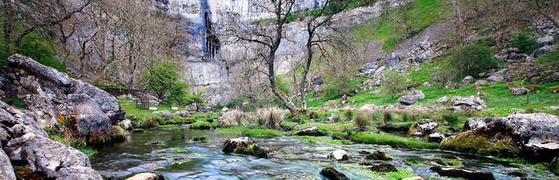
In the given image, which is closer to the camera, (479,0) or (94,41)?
(94,41)

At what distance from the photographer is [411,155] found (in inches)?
251

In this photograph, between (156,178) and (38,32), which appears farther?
(38,32)

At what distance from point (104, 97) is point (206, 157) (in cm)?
602

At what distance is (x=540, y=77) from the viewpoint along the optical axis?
19.1 meters

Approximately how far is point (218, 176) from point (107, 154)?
3.62 m

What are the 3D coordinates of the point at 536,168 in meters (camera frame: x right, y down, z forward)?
(5.08, 1.55, 4.80)

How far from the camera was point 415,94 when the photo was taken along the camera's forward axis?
24.5m

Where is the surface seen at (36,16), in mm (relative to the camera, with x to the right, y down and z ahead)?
(-17707, -5341, 17719)

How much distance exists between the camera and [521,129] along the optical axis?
18.2ft

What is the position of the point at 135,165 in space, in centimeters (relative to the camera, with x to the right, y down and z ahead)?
(-308, 163, 519)

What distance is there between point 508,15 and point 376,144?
35.2 meters

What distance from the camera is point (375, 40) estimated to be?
58.5 meters

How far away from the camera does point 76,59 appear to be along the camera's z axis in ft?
95.3

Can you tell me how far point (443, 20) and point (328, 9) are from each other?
44.0 meters

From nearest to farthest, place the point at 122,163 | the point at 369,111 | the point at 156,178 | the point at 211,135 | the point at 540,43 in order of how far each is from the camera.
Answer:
the point at 156,178 → the point at 122,163 → the point at 211,135 → the point at 369,111 → the point at 540,43

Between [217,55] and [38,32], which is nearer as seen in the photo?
[38,32]

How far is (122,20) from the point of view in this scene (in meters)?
22.3

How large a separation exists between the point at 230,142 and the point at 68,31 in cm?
2715

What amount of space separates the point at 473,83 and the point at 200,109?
3316 centimetres

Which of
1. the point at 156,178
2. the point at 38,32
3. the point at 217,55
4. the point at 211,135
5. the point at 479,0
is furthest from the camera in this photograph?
the point at 217,55

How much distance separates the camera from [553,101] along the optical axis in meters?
14.5

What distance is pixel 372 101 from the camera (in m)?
29.5
